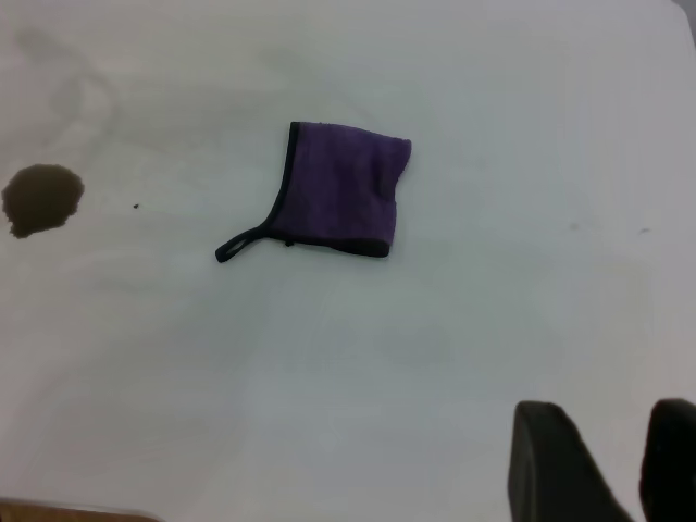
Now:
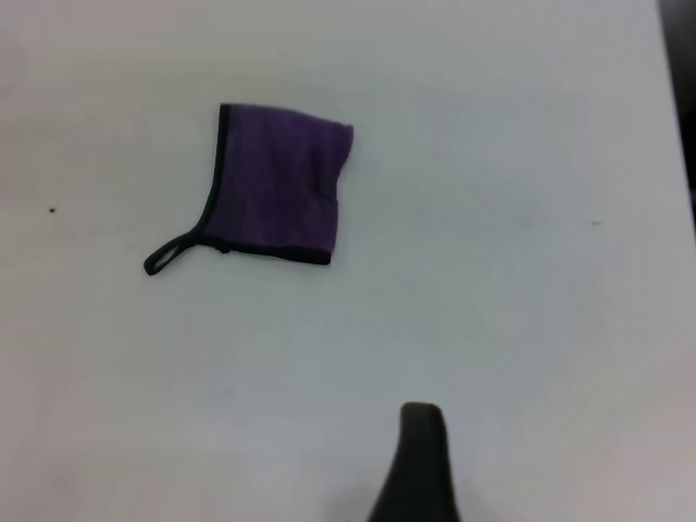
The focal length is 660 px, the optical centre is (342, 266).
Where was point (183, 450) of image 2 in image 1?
[243, 418]
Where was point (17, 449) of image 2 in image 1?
[87, 410]
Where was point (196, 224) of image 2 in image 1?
[264, 220]
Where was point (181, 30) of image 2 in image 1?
[258, 68]
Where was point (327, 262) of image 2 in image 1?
[385, 255]
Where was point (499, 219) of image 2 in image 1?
[550, 224]
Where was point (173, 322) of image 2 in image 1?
[239, 303]
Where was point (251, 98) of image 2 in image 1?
[318, 121]
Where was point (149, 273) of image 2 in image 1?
[220, 260]
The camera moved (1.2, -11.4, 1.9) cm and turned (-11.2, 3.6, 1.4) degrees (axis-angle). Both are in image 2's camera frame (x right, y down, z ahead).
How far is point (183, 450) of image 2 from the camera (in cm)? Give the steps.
In image 1: (243, 418)
Lens distortion: small
With the camera's turn undone = (243, 418) rotated by (11.2, -3.6, -1.4) degrees = (205, 290)
Shift in y = 290 - 450 = -160 px
Pixels from centre = 290 - 266 = 24 px
Depth = (focal length * move down - pixels from centre * move ahead) / shift = (660 * (-11.4) - 24 * 1.9) / (-160) = (-7524 - 45.6) / (-160) = -7569.6 / (-160) = 47.3 cm
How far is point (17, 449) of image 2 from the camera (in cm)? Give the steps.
In image 1: (87, 410)
Lens distortion: small
With the camera's turn undone = (87, 410) rotated by (11.2, -3.6, -1.4) degrees = (47, 287)
Shift in y = 287 - 449 = -162 px
Pixels from centre = 287 - 266 = 21 px
Depth = (focal length * move down - pixels from centre * move ahead) / shift = (660 * (-11.4) - 21 * 1.9) / (-162) = (-7524 - 39.9) / (-162) = -7563.9 / (-162) = 46.7 cm
